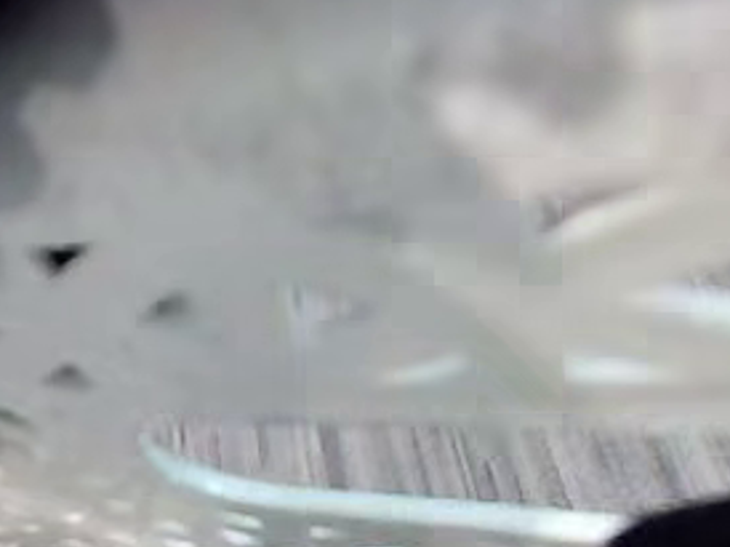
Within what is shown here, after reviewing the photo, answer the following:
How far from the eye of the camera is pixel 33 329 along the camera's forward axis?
0.247 feet

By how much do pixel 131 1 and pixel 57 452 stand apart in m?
0.073

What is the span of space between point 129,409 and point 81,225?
33 millimetres

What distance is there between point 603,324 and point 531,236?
1.1cm

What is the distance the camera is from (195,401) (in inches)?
3.34

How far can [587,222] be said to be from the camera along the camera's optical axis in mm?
56

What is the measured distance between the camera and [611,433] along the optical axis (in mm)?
77

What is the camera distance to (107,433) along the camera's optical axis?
95mm

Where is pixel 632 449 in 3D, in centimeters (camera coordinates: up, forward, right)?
(-1.6, 7.9, 2.4)

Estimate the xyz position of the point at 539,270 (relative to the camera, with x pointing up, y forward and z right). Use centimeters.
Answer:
(0.0, 6.1, 1.2)

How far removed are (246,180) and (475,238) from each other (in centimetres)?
1.6

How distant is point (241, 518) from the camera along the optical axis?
116mm

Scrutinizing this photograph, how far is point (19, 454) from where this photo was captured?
103 mm

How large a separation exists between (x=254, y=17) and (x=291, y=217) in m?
0.016

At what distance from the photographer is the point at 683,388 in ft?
0.231

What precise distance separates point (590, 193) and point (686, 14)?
12 millimetres

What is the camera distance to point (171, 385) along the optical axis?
82mm

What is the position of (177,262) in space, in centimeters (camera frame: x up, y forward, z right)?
(0.1, 6.4, -1.5)
